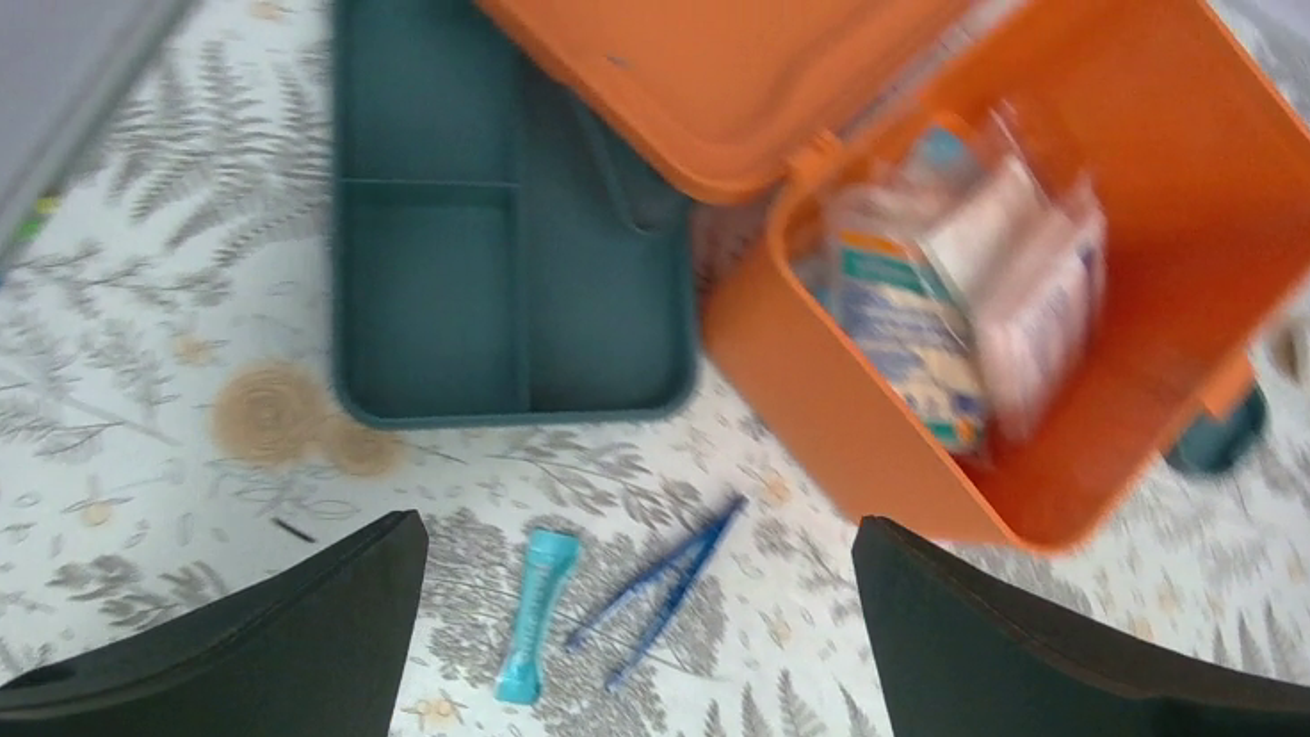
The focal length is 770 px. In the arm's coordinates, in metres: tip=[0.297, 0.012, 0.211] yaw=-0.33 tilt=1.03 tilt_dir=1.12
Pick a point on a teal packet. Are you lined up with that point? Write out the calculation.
Teal packet: at (552, 550)
Spot straight below the gripper: (554, 539)
Gap right in the picture: about -0.002 m
Gap up in the picture: about -0.005 m
Picture right, in the arm's axes = (cos(yaw), sin(yaw)) = (cos(-0.33), sin(-0.33)) = (0.946, -0.324)
Picture up, in the arm's axes = (-sin(yaw), cos(yaw)) = (0.324, 0.946)
Move = gap right * picture right + gap up * picture up = -0.002 * (0.946, -0.324) + (-0.005) * (0.324, 0.946) = (-0.004, -0.004) m
New position = tip + move = (0.297, 0.012) + (-0.004, -0.004) = (0.293, 0.008) m
Distance to move = sqrt((-0.004)^2 + (-0.004)^2) = 0.006 m
Lined up (within 0.02 m)? 0.006 < 0.02, so yes
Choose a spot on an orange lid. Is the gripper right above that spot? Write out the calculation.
Orange lid: at (719, 79)
Spot straight below the gripper: (554, 539)
Gap right in the picture: about 0.050 m
Gap up in the picture: about 0.172 m
Picture right, in the arm's axes = (cos(yaw), sin(yaw)) = (cos(-0.33), sin(-0.33)) = (0.946, -0.324)
Picture up, in the arm's axes = (-sin(yaw), cos(yaw)) = (0.324, 0.946)
Move = gap right * picture right + gap up * picture up = 0.050 * (0.946, -0.324) + 0.172 * (0.324, 0.946) = (0.103, 0.147) m
New position = tip + move = (0.297, 0.012) + (0.103, 0.147) = (0.400, 0.159) m
Distance to move = sqrt(0.103^2 + 0.147^2) = 0.179 m
Lined up (within 0.02 m)? 0.179 >= 0.02, so no
